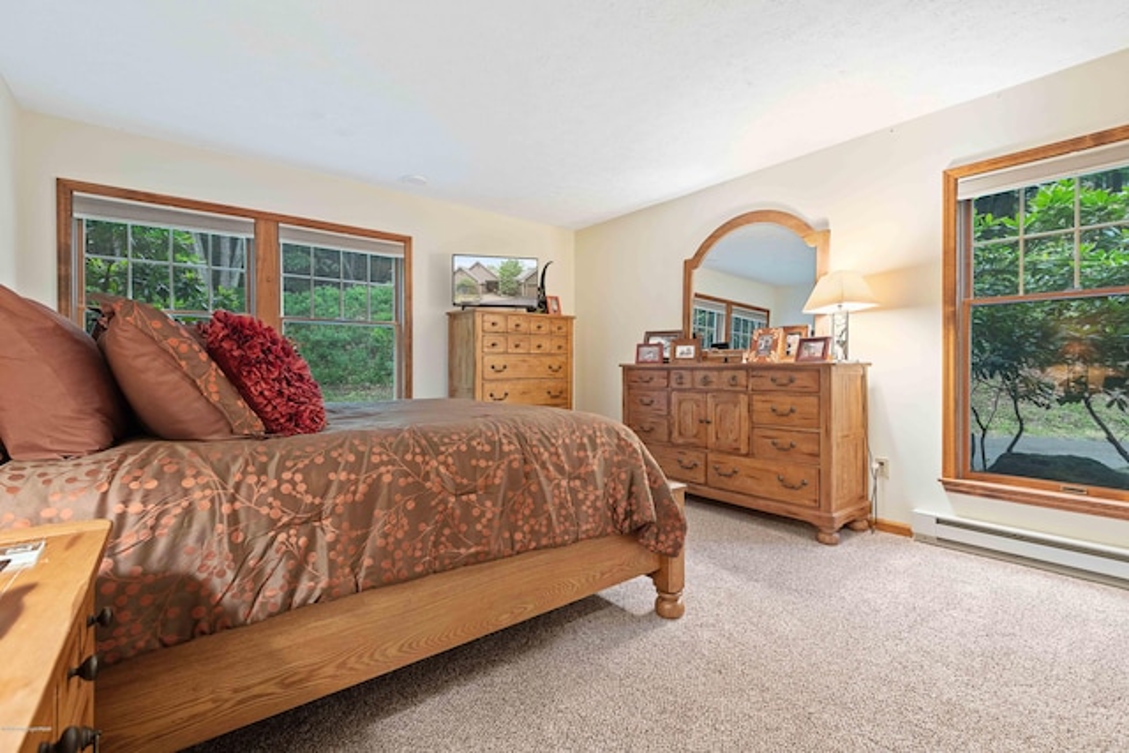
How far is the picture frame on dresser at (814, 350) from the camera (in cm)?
299.6
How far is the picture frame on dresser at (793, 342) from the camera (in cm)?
319.1
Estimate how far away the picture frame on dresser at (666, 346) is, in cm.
424.2
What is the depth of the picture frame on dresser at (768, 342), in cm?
328.3
